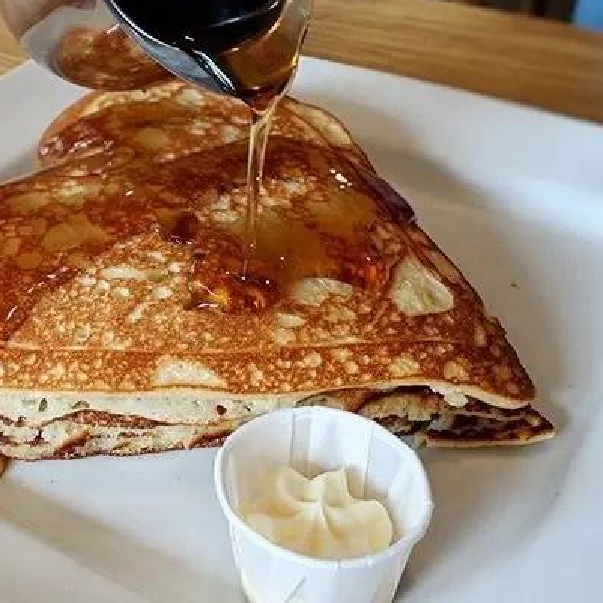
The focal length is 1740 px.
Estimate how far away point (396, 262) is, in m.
0.440
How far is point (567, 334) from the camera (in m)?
0.456
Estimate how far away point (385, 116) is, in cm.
53.6
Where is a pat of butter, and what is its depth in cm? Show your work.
Position in the image: (318, 516)
Edge pixels: (251, 501), (393, 534)
Size in the image = √((393 - 251)² + (534 - 501)²) = 146 px
True size ≈ 3.2 cm
Depth = focal length × true size / size in the image = 1740 × 3.2 / 146 = 38.1 cm
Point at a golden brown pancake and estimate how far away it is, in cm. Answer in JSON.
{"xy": [172, 298], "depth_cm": 42.6}
